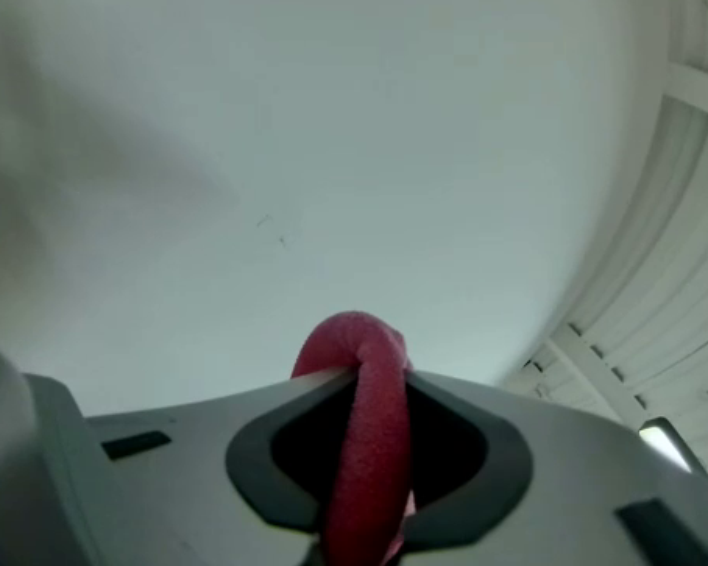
Looking through the camera, the pink cloth seen at 365,387 is about 93 millimetres away.
Of the spot at pixel 300,223 and the spot at pixel 269,284, the camera is farther from the spot at pixel 269,284.
Looking at the spot at pixel 415,205 and the spot at pixel 234,119, the camera sits closer to the spot at pixel 234,119.
Between the spot at pixel 385,116 and the spot at pixel 248,237, the nearer to the camera turns out to be the spot at pixel 385,116.
The camera is separated from the spot at pixel 378,297 by 305 millimetres.
As the crow flies, the spot at pixel 300,223 to the pink cloth seen at 365,387 is 149 millimetres.
The 3D distance between the spot at pixel 385,116 and the spot at pixel 269,284 comes to 187 millimetres.
The Euclidean distance from the spot at pixel 415,205 to the spot at pixel 378,297 measures 130 millimetres.
